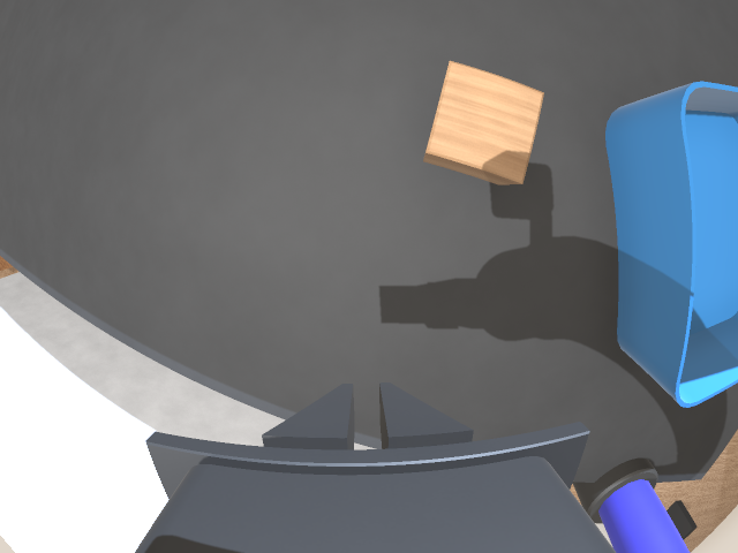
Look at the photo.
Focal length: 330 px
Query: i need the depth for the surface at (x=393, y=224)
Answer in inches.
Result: Approx. 7.9 in
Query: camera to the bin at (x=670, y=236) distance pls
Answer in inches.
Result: Approx. 4.9 in
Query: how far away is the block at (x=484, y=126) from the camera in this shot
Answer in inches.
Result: Approx. 5.3 in
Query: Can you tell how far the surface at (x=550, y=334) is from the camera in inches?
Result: Approx. 8.1 in
